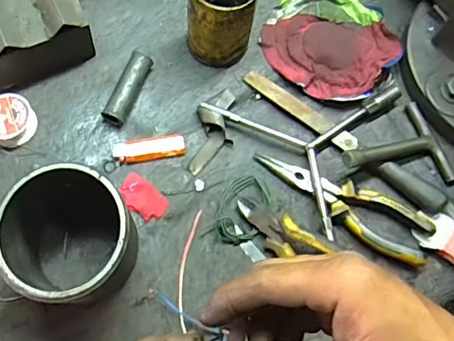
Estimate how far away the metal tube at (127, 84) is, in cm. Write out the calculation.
Edges: (145, 54), (110, 124)
Real size parallel to the image plane ≈ 9.2 cm
Size in the image = √((145 − 110)² + (124 − 54)²) = 78 px
Focal length ≈ 490 px
Depth = focal length × real size / size in the image = 490 × 9.2 / 78 = 57.8 cm
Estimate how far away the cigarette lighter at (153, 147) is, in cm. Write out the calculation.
Edges: (112, 155), (185, 143)
Real size parallel to the image plane ≈ 8.5 cm
Size in the image = √((185 − 112)² + (155 − 143)²) = 74 px
Depth = focal length × real size / size in the image = 490 × 8.5 / 74 = 56.3 cm
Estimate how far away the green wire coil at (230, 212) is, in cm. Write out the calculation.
Edges: (258, 177), (225, 243)
Real size parallel to the image plane ≈ 7.9 cm
Size in the image = √((258 − 225)² + (243 − 177)²) = 74 px
Depth = focal length × real size / size in the image = 490 × 7.9 / 74 = 52.3 cm
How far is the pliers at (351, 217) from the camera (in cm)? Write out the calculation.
Edges: (254, 156), (424, 263)
Real size parallel to the image plane ≈ 21.3 cm
Size in the image = √((424 − 254)² + (263 − 156)²) = 201 px
Depth = focal length × real size / size in the image = 490 × 21.3 / 201 = 51.9 cm
